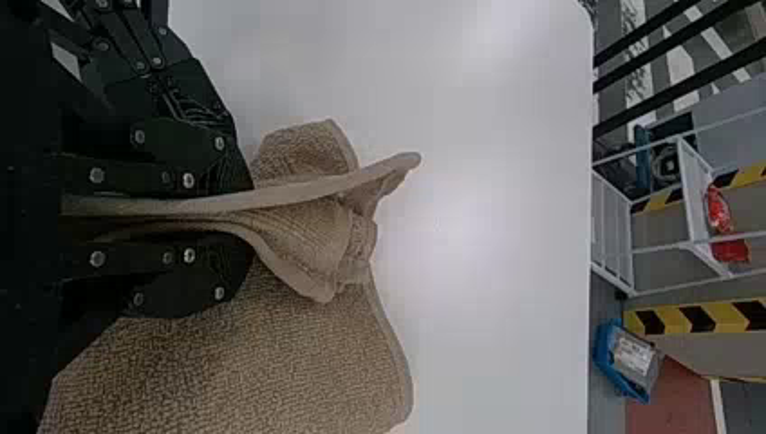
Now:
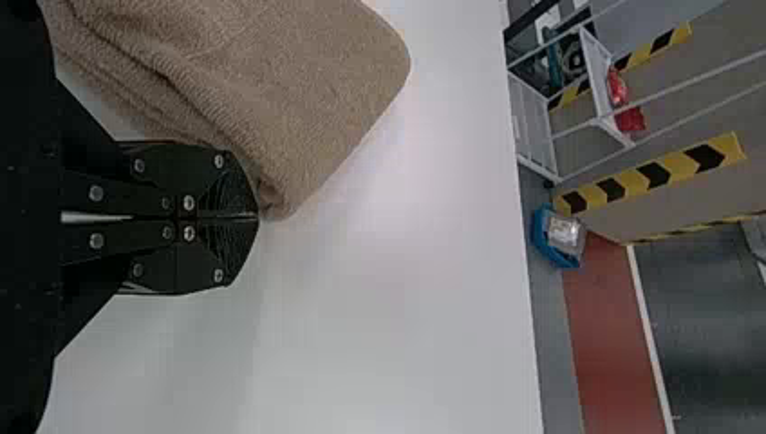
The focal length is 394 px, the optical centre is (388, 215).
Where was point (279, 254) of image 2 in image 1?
out of view
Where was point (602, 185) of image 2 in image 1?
[686, 311]
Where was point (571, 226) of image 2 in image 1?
[643, 352]
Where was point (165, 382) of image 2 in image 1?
out of view
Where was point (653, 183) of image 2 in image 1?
[752, 325]
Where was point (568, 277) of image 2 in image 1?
[632, 408]
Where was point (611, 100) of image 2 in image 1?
[708, 222]
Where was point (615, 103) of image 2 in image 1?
[712, 228]
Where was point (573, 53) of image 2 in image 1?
[667, 157]
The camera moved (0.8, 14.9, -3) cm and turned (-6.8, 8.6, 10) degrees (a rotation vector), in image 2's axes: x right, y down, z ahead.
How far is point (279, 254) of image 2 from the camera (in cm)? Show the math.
Same point in image 1: out of view, so can't triangulate
Depth ≈ 23.0 cm
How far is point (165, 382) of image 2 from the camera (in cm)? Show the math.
Same point in image 1: out of view, so can't triangulate
Depth ≈ 17.6 cm
